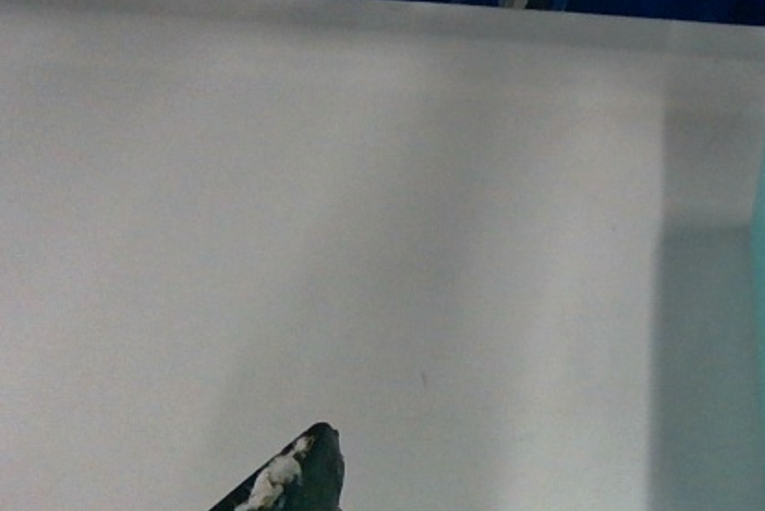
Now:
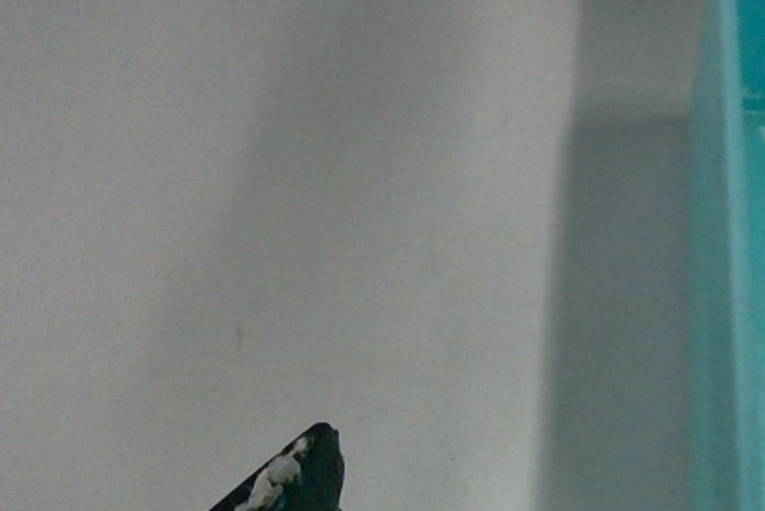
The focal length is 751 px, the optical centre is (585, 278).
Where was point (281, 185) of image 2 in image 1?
[447, 275]
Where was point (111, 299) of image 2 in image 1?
[329, 355]
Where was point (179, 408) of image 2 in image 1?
[383, 432]
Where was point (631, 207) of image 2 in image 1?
[709, 291]
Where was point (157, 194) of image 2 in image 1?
[358, 282]
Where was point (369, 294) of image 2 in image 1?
[517, 353]
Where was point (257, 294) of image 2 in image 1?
[435, 352]
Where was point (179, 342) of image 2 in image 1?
[380, 386]
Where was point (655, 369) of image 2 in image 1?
[733, 409]
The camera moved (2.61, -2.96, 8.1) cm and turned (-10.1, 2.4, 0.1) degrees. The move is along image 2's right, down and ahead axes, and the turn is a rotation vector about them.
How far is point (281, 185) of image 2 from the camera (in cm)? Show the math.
Match in image 1: (447, 275)
Lens distortion: small
Without the rotation = (447, 275) rotated by (10.1, -2.4, -0.1) degrees = (411, 141)
Disparity in x = 411 - 281 = 130 px
Pixels from centre = 411 - 585 = -174 px
Depth = (focal length * move right - pixels from centre * move ahead) / disparity = (751 * 2.61 - (-174) * 8.1) / 130 = (1960.11 - (-1409.4)) / 130 = 3369.51 / 130 = 25.9 cm
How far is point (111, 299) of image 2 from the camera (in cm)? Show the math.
Match in image 1: (329, 355)
Lens distortion: small
Without the rotation = (329, 355) rotated by (10.1, -2.4, -0.1) degrees = (294, 223)
Disparity in x = 294 - 111 = 183 px
Pixels from centre = 294 - 585 = -291 px
Depth = (focal length * move right - pixels from centre * move ahead) / disparity = (751 * 2.61 - (-291) * 8.1) / 183 = (1960.11 - (-2357.1)) / 183 = 4317.21 / 183 = 23.6 cm
